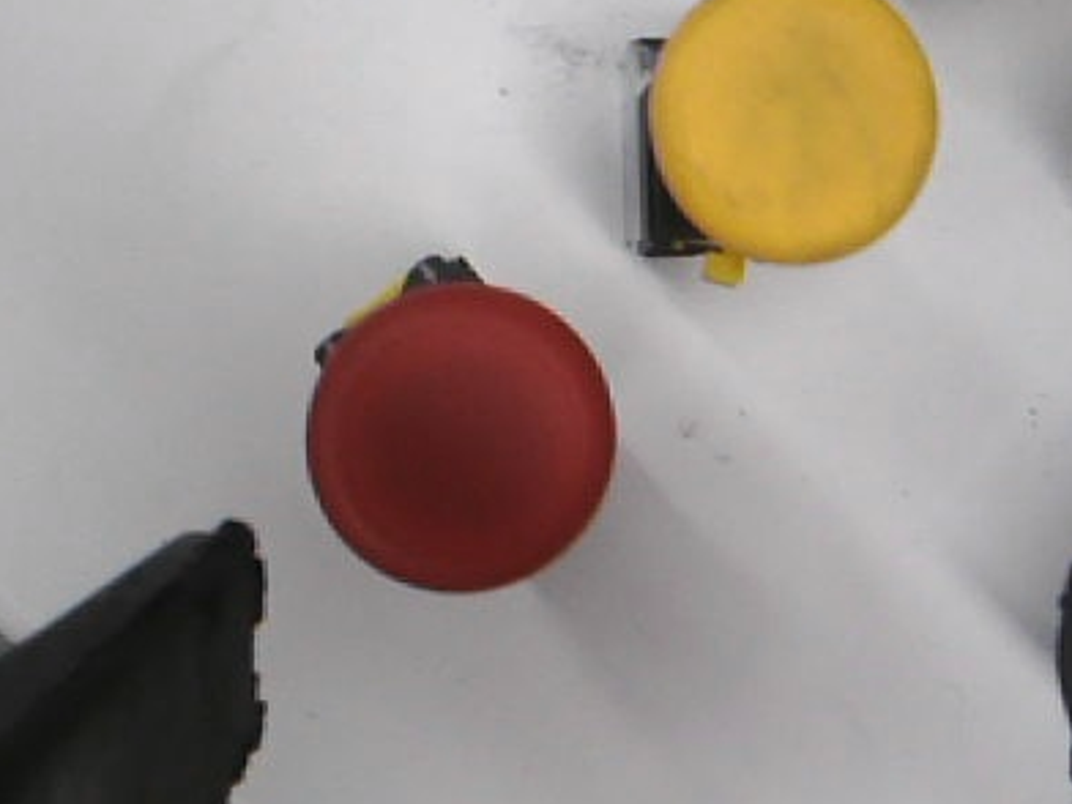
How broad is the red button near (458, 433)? 4 centimetres
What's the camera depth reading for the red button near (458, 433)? 17 centimetres
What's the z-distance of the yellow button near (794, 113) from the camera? 17 centimetres
